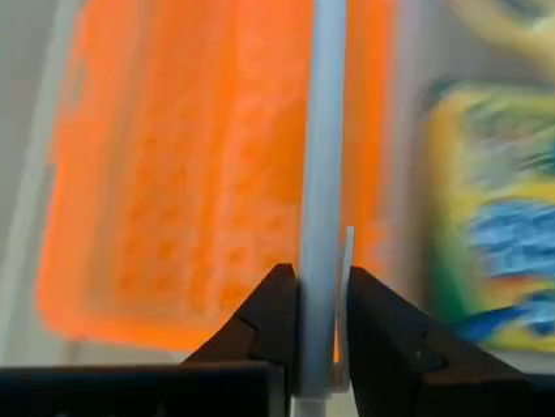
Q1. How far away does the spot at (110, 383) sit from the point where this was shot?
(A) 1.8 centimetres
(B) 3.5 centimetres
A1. B

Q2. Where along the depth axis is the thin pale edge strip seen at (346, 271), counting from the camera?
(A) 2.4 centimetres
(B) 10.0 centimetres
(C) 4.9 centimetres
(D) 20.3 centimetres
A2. B

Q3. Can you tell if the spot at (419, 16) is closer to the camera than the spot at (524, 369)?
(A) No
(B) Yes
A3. A

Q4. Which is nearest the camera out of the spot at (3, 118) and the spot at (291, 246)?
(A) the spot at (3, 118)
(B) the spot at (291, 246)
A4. B

